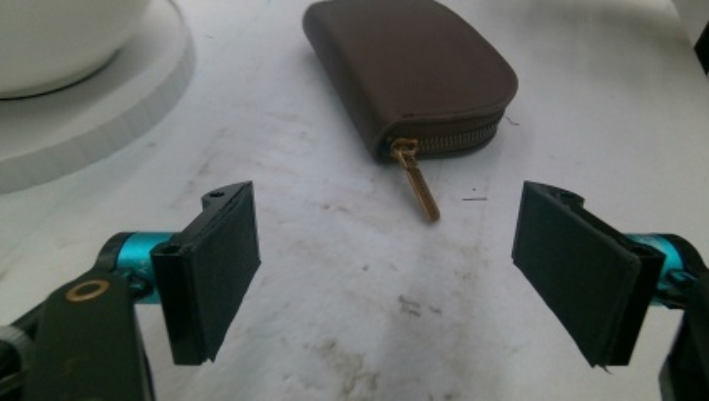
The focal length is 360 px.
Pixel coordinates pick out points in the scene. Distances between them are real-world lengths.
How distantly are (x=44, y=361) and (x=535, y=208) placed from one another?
0.10m

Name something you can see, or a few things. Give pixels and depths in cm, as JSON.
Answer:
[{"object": "pouch", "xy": [413, 76], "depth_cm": 16.7}]

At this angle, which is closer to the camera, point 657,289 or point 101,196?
point 657,289

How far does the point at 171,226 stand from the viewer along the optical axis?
0.450 ft

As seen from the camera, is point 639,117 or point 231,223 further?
point 639,117

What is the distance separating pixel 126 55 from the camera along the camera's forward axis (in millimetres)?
171

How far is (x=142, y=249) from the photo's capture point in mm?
75

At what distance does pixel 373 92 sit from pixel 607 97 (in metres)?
0.17

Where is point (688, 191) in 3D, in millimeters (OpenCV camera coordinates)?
(173, -5, 187)

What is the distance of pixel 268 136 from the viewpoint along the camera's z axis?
0.17 metres

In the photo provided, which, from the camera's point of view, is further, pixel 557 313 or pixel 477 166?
pixel 477 166

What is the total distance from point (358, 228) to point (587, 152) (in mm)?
137

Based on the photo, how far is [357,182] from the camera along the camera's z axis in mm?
161

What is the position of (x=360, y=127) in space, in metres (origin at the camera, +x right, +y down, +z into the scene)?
(0.003, -0.033, 0.166)

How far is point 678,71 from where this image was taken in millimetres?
260

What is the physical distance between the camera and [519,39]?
258 mm

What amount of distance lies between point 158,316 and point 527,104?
8.38 inches

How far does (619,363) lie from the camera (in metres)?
0.07
